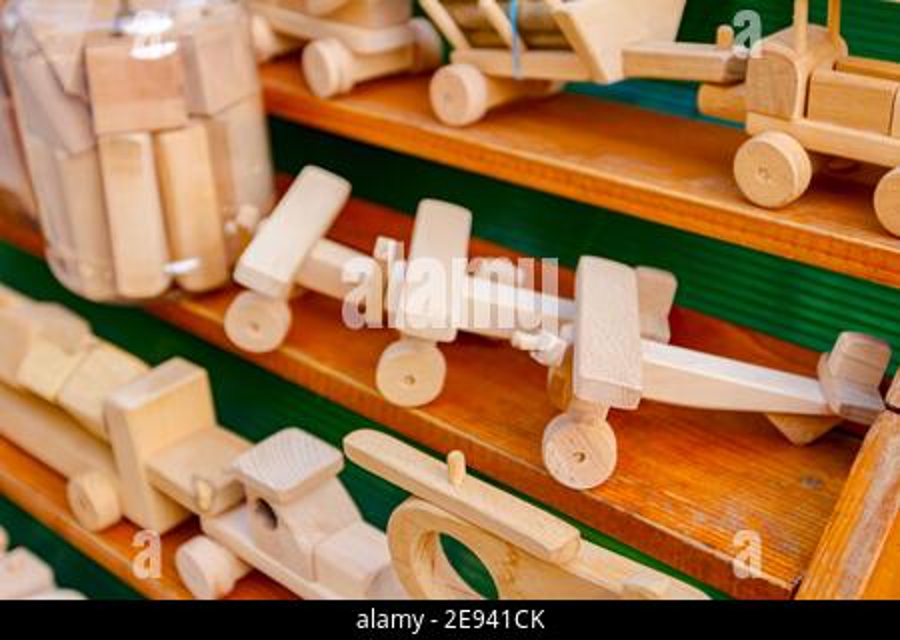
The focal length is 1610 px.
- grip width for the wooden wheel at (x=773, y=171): 3.2 cm
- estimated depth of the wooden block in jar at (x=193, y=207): 79.2 cm
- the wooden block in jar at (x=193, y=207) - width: 2.7 cm
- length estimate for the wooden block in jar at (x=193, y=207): 8.0 cm
